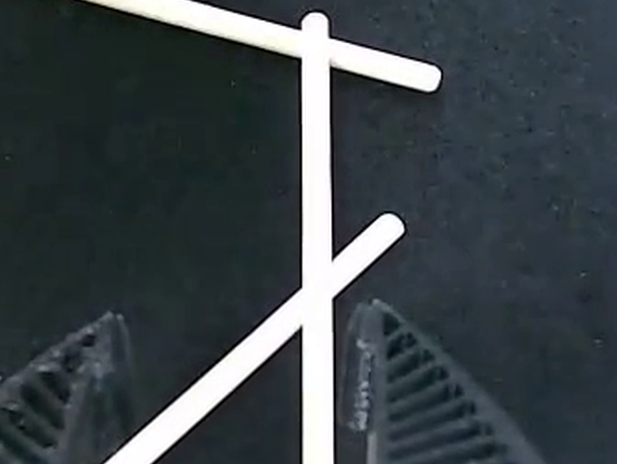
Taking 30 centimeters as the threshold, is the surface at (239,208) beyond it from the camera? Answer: no
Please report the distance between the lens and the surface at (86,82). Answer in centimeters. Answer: Close to 17.3 centimeters.
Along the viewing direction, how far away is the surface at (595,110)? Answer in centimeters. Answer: About 20.5 centimeters.
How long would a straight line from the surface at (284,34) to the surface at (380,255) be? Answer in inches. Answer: Somewhere around 2.1 inches.
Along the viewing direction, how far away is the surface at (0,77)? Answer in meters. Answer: The surface at (0,77) sits about 0.168 meters away.
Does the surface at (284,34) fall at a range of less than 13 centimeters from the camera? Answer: no
